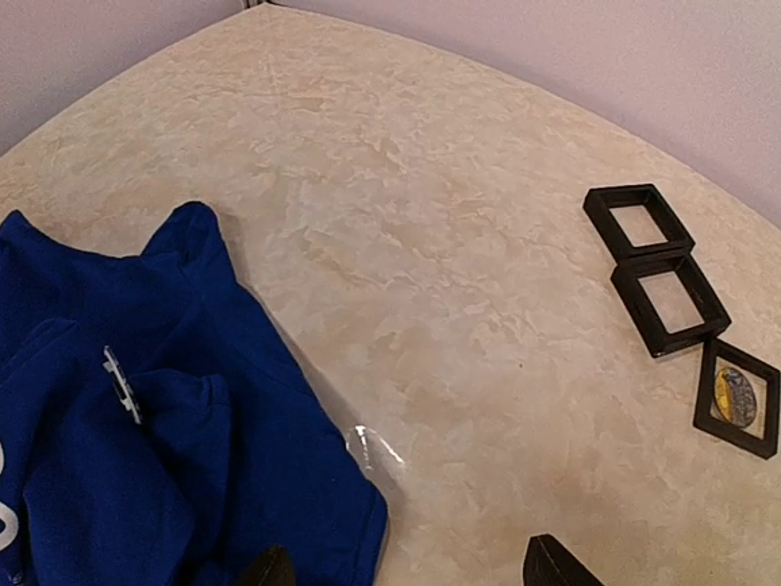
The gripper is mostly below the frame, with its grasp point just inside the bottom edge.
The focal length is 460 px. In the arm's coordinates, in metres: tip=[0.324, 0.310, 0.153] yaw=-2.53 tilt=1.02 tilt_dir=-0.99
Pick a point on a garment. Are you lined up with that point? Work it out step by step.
Garment: at (169, 307)
Spot straight below the gripper: (392, 579)
Offset right in the image ≈ -0.146 m
Offset up in the image ≈ 0.158 m
Image right, in the arm's axes = (cos(yaw), sin(yaw)) = (cos(-2.53), sin(-2.53)) = (-0.819, -0.574)
Image up, in the arm's axes = (-sin(yaw), cos(yaw)) = (0.574, -0.819)
Move = offset right · image right + offset up · image up = -0.146 · (-0.819, -0.574) + 0.158 · (0.574, -0.819) = (0.210, -0.046) m
Goal = tip + move = (0.324, 0.310) + (0.210, -0.046) = (0.534, 0.264) m
Distance to move = √(0.210² + (-0.046)²) = 0.215 m
Lined up (within 0.02 m)? 0.215 ≥ 0.02, so no
